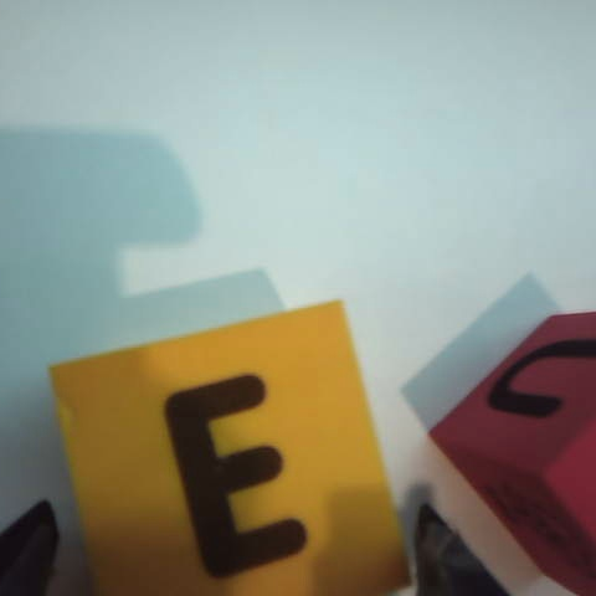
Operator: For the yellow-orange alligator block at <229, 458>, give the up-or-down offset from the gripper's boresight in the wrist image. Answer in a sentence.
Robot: On the wrist cam picture, the yellow-orange alligator block at <229, 458> is away from where the fingers aim, vertically, by 1.1 cm up.
